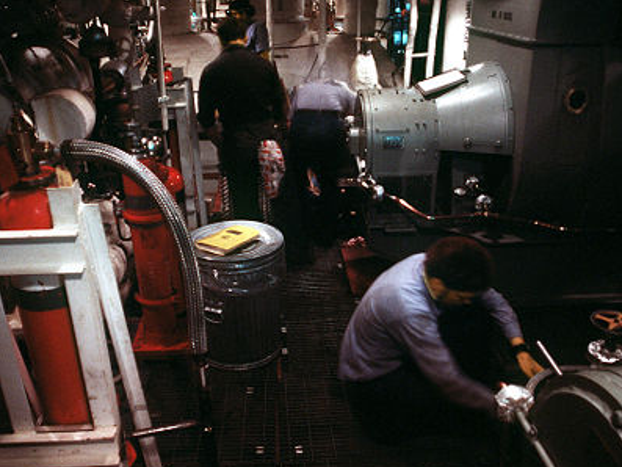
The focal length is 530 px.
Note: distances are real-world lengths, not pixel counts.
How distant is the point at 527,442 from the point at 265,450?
175 cm

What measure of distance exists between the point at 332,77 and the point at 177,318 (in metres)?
7.50

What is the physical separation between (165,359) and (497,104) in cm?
363

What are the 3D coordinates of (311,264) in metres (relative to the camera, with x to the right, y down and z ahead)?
(0.00, 0.34, 5.86)

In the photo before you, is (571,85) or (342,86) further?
(342,86)

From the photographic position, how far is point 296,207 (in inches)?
292

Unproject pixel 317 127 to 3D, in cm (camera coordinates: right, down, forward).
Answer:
(6, -112, 574)

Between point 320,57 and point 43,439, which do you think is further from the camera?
point 320,57

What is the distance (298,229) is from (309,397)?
9.94 feet

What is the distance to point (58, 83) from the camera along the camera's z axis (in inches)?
161

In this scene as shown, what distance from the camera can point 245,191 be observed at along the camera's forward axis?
19.3ft

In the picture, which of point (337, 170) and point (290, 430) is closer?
point (290, 430)

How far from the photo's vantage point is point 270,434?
3.56 metres

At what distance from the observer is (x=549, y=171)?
467 cm

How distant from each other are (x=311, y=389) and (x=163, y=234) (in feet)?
5.41

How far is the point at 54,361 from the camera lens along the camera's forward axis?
2588mm

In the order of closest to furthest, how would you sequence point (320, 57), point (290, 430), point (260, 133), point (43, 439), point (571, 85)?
1. point (43, 439)
2. point (290, 430)
3. point (571, 85)
4. point (260, 133)
5. point (320, 57)

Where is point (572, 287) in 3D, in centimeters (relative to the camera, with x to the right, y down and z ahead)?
(245, 51, 500)

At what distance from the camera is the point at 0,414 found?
2898mm

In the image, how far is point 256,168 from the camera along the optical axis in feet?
18.9

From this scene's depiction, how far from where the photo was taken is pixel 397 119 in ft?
16.4

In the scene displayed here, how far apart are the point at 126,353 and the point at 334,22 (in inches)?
400

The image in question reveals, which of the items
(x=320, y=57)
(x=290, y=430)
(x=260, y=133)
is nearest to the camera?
(x=290, y=430)
